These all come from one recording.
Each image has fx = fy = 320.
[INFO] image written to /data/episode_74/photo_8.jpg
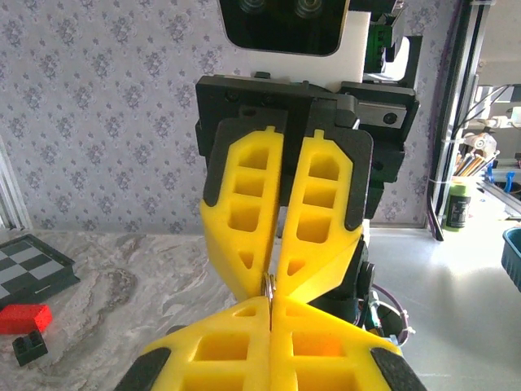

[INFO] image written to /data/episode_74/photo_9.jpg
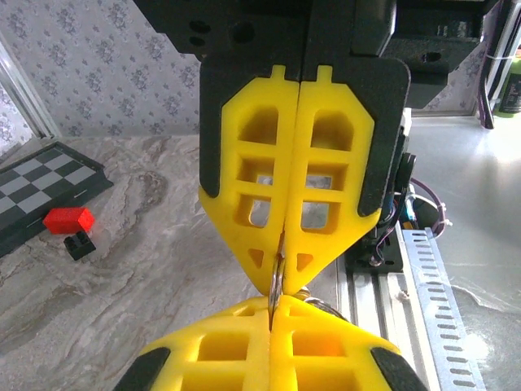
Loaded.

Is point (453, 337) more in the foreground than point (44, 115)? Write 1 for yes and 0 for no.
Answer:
1
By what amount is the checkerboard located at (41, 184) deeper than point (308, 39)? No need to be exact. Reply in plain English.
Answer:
I'd say 47 cm.
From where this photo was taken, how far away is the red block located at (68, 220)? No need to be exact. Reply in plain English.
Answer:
48 cm, roughly.
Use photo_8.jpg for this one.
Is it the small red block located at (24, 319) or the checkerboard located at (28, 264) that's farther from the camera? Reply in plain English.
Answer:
That would be the checkerboard.
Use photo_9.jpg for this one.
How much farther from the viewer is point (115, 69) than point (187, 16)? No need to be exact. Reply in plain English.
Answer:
Just about 62 cm.
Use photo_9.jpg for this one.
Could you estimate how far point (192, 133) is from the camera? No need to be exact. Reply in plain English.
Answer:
Depth: 79 cm.
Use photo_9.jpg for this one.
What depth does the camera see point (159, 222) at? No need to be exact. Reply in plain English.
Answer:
It's about 50 cm away.
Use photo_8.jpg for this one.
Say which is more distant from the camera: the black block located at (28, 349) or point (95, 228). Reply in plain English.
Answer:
The farther one is point (95, 228).
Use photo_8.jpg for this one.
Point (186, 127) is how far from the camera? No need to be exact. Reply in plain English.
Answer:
71 cm.
